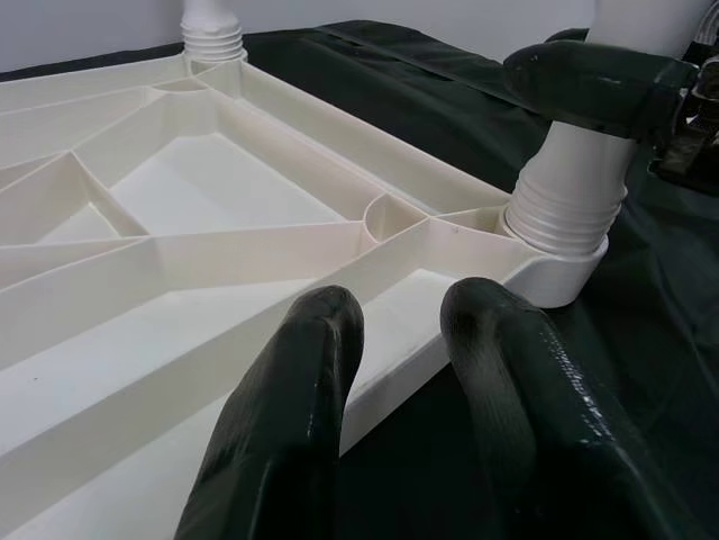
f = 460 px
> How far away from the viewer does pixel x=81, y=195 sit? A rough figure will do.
24 cm
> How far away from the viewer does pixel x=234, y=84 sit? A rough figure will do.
38 cm
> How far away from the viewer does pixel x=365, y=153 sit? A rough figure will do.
31 cm
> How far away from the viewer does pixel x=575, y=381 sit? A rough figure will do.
6 cm
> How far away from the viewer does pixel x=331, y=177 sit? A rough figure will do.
27 cm
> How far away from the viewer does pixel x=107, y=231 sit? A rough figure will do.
22 cm
